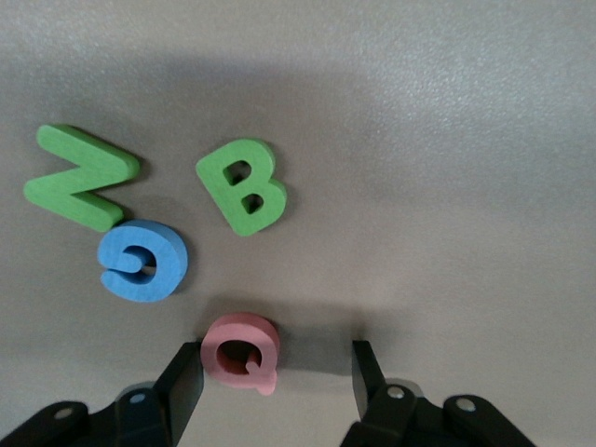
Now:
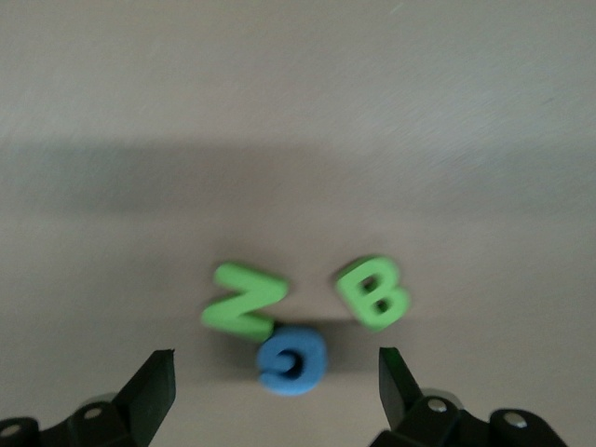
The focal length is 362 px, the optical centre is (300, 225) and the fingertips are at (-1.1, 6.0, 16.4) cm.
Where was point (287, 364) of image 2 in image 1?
[137, 263]
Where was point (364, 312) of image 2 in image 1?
[229, 208]
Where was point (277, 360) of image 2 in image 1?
[123, 257]
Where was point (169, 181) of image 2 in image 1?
out of view
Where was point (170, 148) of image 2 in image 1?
out of view
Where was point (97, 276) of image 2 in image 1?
out of view
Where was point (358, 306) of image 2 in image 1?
[222, 200]
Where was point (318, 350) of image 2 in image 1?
[175, 251]
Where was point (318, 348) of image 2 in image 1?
[173, 249]
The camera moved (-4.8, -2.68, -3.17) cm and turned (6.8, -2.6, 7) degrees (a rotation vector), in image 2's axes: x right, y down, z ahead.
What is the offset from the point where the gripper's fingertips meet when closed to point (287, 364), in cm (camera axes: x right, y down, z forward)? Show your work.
Same point in image 1: (137, 263)
Lens distortion: small
Corrected for the turn = (137, 263) rotated by (-6.8, 2.6, -7) degrees = (161, 325)
Parallax in x = 161 - 287 = -126 px
Pixels from centre = 161 - 300 = -139 px
Depth = (focal length * move right - pixels from centre * move ahead) / parallax = (362 * (-4.8) - (-139) * (-3.17)) / (-126) = (-1737.6 - 440.63) / (-126) = -2178.23 / (-126) = 17.3 cm
Right of the camera = (x - centre x) * depth / focal length = (287 - 300) * 17.3 / 362 = -0.6 cm
Down from the camera = (y - centre y) * depth / focal length = (364 - 225) * 17.3 / 362 = 6.6 cm
From the fingertips = (right, down, depth) - fingertips = (-0.6, 6.6, 17.3) - (-1.1, 6.0, 16.4) = (0.5, 0.6, 0.9) cm
Would closing now pinch that exact spot? maybe
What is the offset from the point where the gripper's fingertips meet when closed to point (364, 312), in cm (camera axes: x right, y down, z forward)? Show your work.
Same point in image 1: (229, 208)
Lens distortion: small
Corrected for the turn = (229, 208) rotated by (-6.8, 2.6, -7) degrees = (247, 259)
Parallax in x = 247 - 364 = -117 px
Pixels from centre = 247 - 300 = -53 px
Depth = (focal length * move right - pixels from centre * move ahead) / parallax = (362 * (-4.8) - (-53) * (-3.17)) / (-117) = (-1737.6 - 168.01) / (-117) = -1905.61 / (-117) = 16.3 cm
Right of the camera = (x - centre x) * depth / focal length = (364 - 300) * 16.3 / 362 = 2.9 cm
Down from the camera = (y - centre y) * depth / focal length = (312 - 225) * 16.3 / 362 = 3.9 cm
From the fingertips = (right, down, depth) - fingertips = (2.9, 3.9, 16.3) - (-1.1, 6.0, 16.4) = (4.0, -2.1, -0.1) cm
Would closing now pinch that exact spot? no
